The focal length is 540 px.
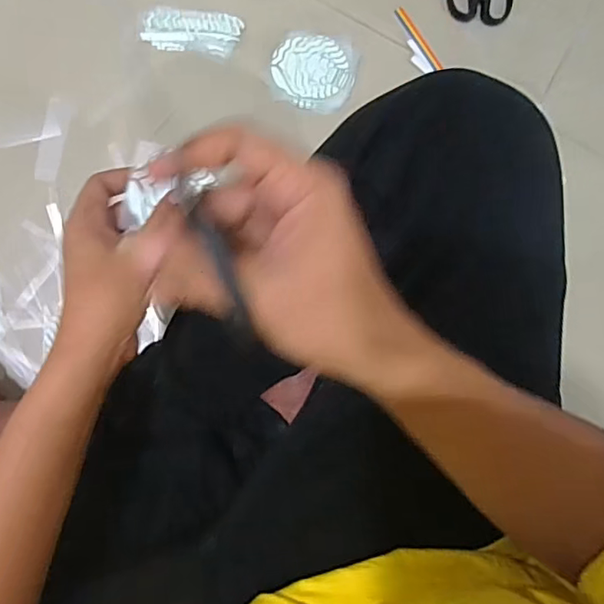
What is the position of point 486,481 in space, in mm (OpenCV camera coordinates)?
(109, 106, 351)

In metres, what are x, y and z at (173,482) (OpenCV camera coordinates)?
(-0.113, 0.153, 0.474)

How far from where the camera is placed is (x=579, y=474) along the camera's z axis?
338 millimetres

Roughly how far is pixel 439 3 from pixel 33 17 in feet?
1.489

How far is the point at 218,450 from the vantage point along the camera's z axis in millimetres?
492

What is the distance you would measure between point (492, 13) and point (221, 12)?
0.306 metres

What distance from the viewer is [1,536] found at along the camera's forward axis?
299mm

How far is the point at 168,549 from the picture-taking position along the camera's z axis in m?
0.467

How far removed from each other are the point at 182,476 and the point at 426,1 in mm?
569

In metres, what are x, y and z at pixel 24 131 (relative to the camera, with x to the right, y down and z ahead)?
(-0.298, -0.184, 0.542)

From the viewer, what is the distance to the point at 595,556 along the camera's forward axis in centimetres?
34.7

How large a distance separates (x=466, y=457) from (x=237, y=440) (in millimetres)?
231

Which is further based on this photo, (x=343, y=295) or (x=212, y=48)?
(x=212, y=48)

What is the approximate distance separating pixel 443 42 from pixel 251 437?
48.0 centimetres

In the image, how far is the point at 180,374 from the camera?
479 mm

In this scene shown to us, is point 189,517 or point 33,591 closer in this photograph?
point 33,591

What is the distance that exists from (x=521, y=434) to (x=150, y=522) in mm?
307

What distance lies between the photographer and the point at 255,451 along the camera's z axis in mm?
512

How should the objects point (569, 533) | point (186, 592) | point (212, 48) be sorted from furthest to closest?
1. point (212, 48)
2. point (186, 592)
3. point (569, 533)

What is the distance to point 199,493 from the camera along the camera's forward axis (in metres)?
0.480

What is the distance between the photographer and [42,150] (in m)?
0.549

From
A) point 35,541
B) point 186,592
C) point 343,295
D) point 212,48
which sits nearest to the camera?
point 343,295

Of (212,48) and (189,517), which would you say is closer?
(189,517)
